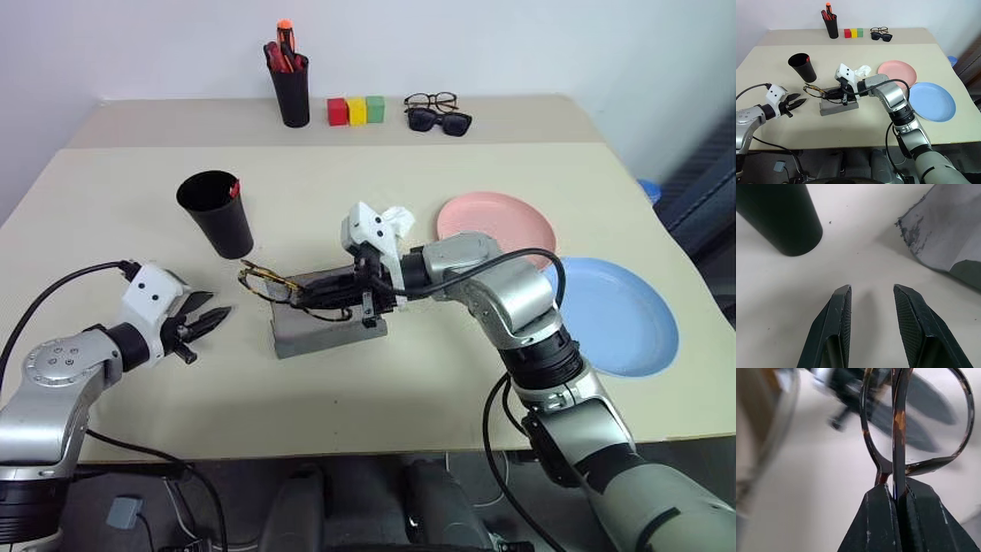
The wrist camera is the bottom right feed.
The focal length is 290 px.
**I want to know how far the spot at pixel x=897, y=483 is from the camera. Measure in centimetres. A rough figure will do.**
8

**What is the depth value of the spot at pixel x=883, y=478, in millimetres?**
111

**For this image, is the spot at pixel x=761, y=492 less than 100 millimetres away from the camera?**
no

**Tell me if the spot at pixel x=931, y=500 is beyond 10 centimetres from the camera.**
no

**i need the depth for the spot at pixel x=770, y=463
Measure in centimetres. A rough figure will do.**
37

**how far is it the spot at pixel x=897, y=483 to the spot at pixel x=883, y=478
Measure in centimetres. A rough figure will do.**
3

